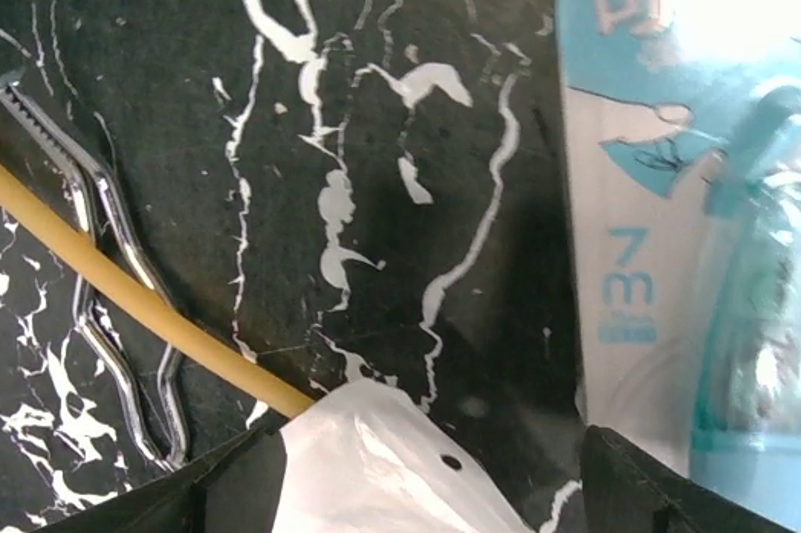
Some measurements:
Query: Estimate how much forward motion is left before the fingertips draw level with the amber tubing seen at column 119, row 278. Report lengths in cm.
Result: Something like 3.9 cm.
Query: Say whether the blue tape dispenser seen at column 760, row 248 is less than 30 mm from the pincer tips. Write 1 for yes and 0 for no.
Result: 0
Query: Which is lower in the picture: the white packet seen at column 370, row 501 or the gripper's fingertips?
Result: In the picture, the white packet seen at column 370, row 501 appears lower than the gripper's fingertips.
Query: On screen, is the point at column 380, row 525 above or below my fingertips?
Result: In the image, the point at column 380, row 525 is below the fingertips.
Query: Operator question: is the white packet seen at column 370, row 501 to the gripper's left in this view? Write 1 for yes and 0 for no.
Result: 1
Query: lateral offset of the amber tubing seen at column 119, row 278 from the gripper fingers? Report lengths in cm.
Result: Approximately 7.7 cm left.
